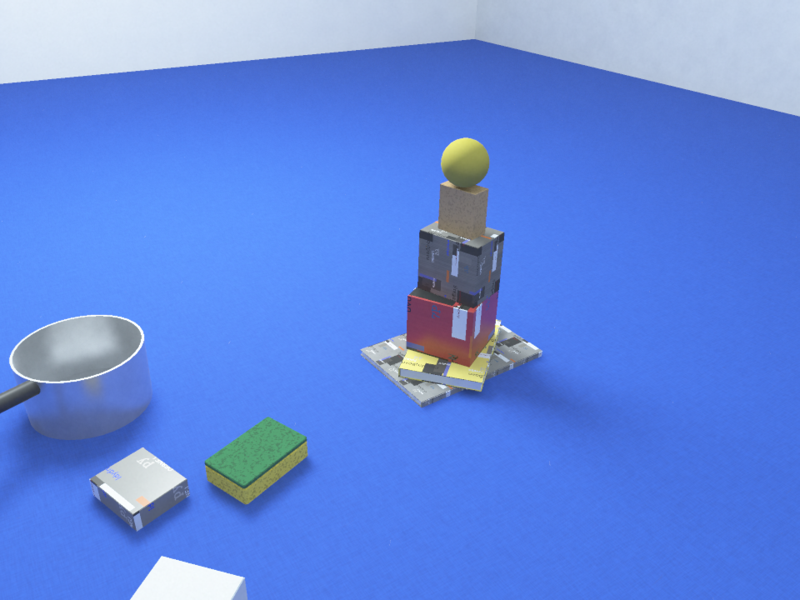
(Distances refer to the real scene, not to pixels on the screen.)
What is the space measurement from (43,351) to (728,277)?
4.029 ft

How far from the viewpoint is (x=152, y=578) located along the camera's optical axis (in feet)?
1.688

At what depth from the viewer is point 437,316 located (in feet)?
3.409

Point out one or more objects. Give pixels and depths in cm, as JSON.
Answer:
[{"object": "pot", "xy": [76, 360], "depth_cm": 105.3}]

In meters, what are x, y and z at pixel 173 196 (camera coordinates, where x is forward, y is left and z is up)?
(1.718, 0.553, 0.254)

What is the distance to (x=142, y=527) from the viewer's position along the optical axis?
2.647 feet

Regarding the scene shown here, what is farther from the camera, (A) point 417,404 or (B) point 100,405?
(A) point 417,404

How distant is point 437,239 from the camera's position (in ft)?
3.302

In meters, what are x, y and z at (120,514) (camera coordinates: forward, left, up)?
(0.815, 0.324, -0.249)

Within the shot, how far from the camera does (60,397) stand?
2.954 feet

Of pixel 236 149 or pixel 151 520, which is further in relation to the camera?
pixel 236 149

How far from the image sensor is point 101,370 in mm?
1069

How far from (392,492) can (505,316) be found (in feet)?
1.551

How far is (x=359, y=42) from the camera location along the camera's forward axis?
348.9 centimetres

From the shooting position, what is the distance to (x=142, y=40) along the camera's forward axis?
2.940 metres

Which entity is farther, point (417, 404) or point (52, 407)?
point (417, 404)

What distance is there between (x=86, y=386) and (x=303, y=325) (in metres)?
0.389

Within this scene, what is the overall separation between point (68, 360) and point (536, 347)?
0.719 metres
